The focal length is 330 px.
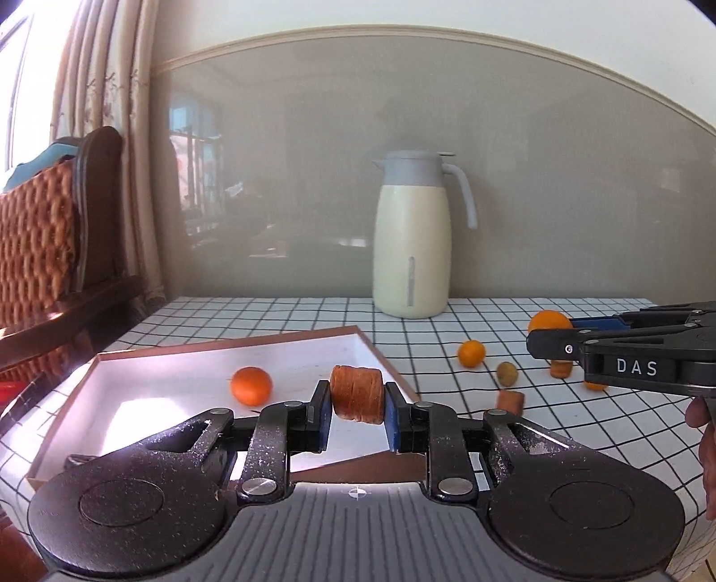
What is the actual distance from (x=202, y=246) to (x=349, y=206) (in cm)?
33.5

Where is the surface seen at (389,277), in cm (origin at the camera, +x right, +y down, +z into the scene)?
(5.2, -5.1, 54.2)

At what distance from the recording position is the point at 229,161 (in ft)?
2.011

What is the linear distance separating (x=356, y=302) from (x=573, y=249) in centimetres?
50.5

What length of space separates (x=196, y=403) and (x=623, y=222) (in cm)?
92.1

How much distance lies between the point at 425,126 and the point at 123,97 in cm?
67.5

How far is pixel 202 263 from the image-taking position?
68.6cm

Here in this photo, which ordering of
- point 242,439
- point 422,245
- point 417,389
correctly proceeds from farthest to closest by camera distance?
1. point 422,245
2. point 417,389
3. point 242,439

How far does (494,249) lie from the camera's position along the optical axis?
64.8cm

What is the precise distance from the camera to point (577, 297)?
0.669 meters

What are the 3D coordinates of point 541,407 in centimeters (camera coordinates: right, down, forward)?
(20.1, 10.7, 31.6)

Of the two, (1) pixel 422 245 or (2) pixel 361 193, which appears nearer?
(1) pixel 422 245

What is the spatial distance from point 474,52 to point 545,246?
44.7 cm

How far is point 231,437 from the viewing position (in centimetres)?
8.9

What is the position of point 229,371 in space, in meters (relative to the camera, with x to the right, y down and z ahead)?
(-0.153, 0.074, 0.373)

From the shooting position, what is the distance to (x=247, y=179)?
625mm

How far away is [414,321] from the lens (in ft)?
1.804

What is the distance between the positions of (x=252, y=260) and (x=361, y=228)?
0.238m

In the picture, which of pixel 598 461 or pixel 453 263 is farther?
pixel 453 263

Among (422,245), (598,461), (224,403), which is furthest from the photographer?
(422,245)

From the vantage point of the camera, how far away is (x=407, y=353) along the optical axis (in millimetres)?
447

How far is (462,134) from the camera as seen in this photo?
577 millimetres

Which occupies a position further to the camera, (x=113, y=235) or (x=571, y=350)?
(x=113, y=235)
